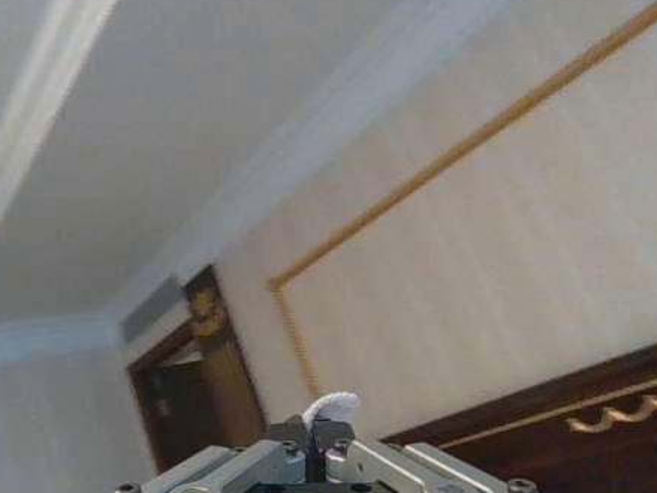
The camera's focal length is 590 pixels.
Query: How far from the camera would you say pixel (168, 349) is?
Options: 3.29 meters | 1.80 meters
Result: 3.29 meters
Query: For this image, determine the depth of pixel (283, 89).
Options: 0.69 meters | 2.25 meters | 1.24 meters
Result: 2.25 meters
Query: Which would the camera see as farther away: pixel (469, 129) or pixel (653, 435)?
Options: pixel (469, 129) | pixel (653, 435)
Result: pixel (469, 129)
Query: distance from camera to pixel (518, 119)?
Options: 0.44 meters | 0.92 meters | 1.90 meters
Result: 1.90 meters
